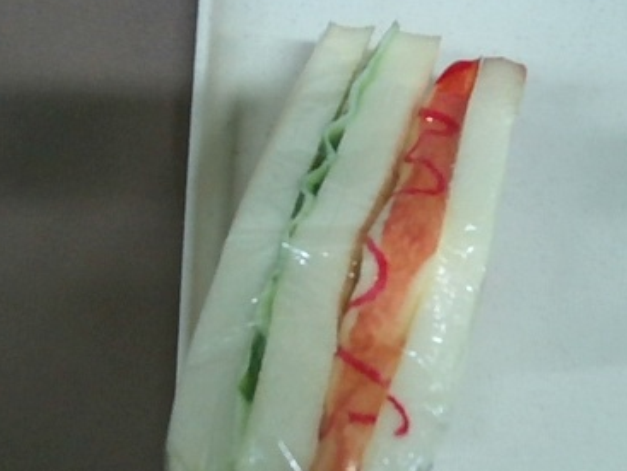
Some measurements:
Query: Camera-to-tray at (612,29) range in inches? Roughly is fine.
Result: about 8 inches
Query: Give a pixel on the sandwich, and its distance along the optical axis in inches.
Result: (351,321), 4 inches
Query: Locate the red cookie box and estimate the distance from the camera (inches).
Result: not in this picture
